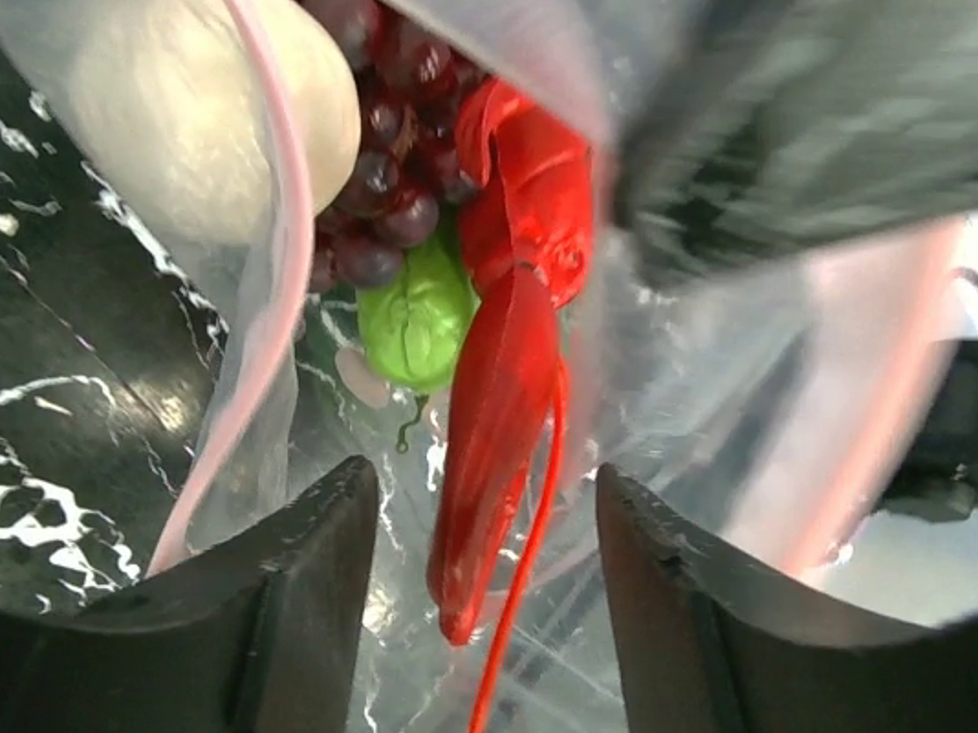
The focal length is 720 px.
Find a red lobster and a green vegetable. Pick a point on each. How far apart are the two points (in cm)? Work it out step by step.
Red lobster: pixel (526, 231), depth ≈ 18.5 cm
Green vegetable: pixel (412, 319), depth ≈ 24.1 cm
Offset across the image ≈ 4.0 cm
Depth offset = 24.1 − 18.5 = 5.6 cm
Distance = √(offset across the image² + depth offset²) = √(4.0² + 5.6²) = 6.9 cm
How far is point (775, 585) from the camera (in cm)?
8.3
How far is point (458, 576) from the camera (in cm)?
15.2
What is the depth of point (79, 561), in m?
0.253
